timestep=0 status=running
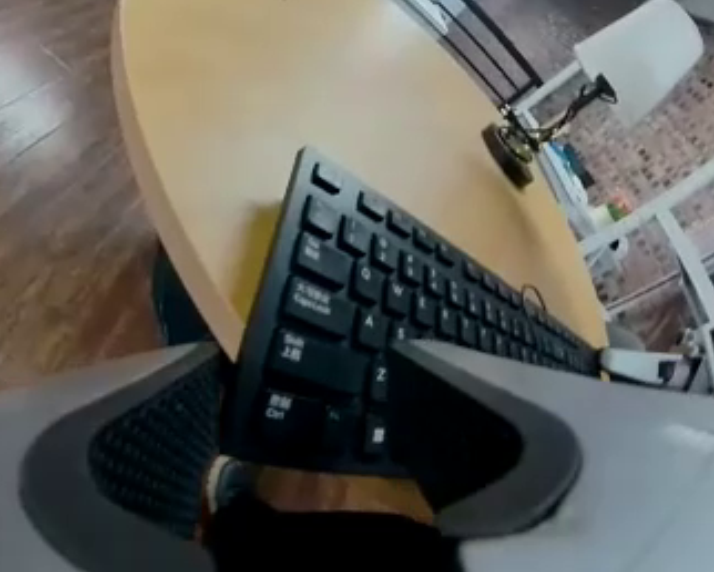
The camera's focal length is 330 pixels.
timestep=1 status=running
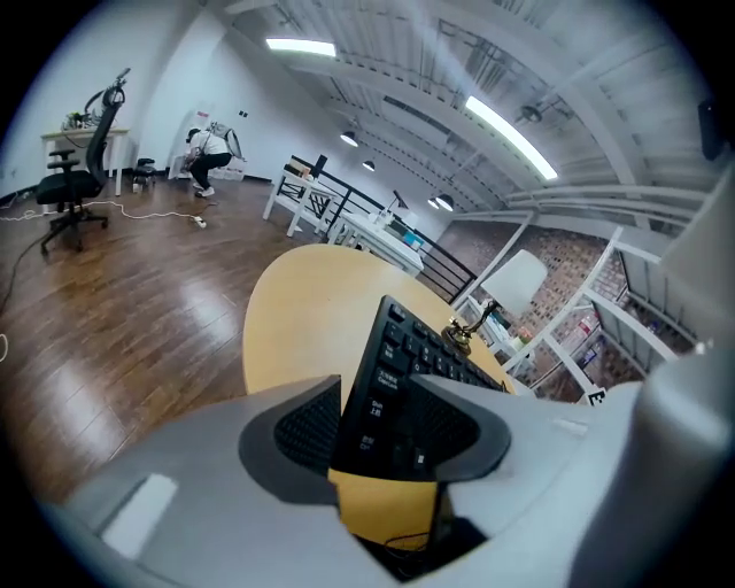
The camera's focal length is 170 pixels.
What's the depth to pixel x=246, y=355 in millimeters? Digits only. 194
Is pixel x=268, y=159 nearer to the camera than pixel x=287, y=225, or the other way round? pixel x=287, y=225
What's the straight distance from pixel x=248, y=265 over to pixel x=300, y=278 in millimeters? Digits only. 1332
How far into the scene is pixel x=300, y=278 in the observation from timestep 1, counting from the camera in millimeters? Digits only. 393
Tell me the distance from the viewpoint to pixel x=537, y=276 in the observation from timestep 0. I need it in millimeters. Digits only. 425
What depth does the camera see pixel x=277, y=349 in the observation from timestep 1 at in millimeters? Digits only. 229
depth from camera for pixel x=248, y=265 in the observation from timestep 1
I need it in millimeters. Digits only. 1344
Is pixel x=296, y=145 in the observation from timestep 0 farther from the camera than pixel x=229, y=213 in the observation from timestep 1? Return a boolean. False
